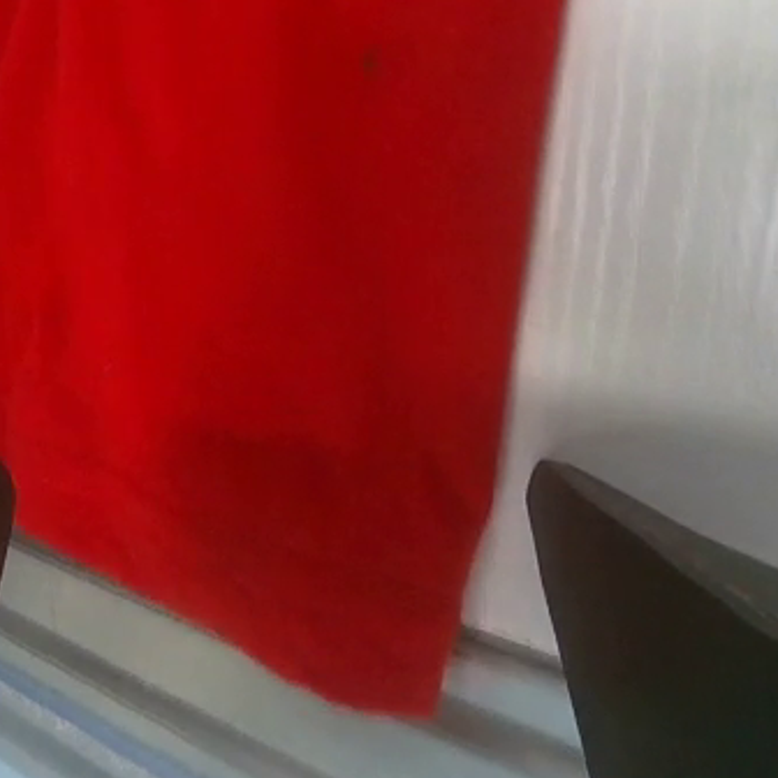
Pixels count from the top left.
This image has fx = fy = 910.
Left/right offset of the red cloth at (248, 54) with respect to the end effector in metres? 0.004m to the left
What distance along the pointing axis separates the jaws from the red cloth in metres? 0.080m
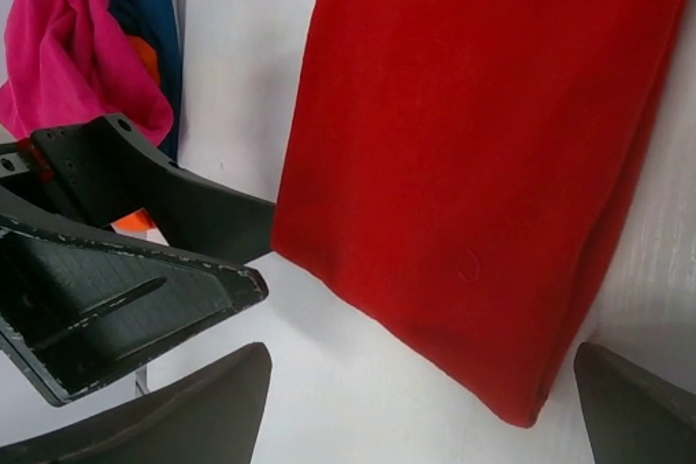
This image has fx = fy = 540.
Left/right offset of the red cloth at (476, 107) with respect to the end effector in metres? 0.017m to the right
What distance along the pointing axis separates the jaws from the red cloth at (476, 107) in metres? 0.066m
